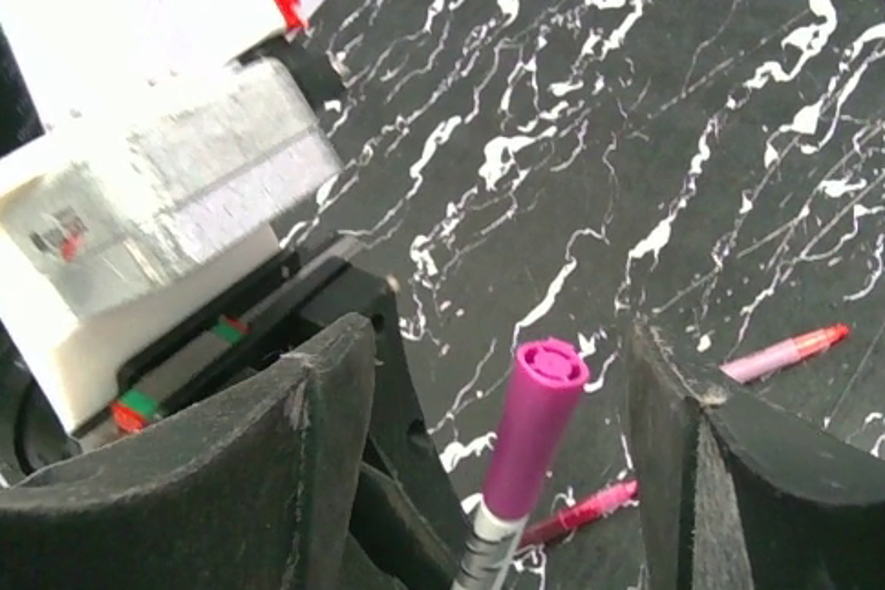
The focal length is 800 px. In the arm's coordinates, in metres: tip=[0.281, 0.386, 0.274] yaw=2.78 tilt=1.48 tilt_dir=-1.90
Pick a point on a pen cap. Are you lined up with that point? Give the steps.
Pen cap: pixel (549, 373)
Going straight down, the gripper lands at: (729, 583)
Offset right in the image ≈ 0.012 m (as if seen from straight overhead; perspective puts the point's pixel left of the landing spot)
Offset up in the image ≈ -0.012 m (as if seen from straight overhead; perspective puts the point's pixel above the landing spot)
Image right, in the arm's axes = (cos(yaw), sin(yaw)) = (cos(2.78), sin(2.78)) = (-0.935, 0.354)
Image up, in the arm's axes = (-sin(yaw), cos(yaw)) = (-0.354, -0.935)
Move = offset right × image right + offset up × image up = 0.012 × (-0.935, 0.354) + (-0.012) × (-0.354, -0.935) = (-0.007, 0.015) m
Target = tip + move = (0.281, 0.386) + (-0.007, 0.015) = (0.274, 0.401) m
Length of the move = √((-0.007)² + 0.015²) = 0.017 m
Lined up (within 0.02 m)? 0.017 < 0.02, so yes
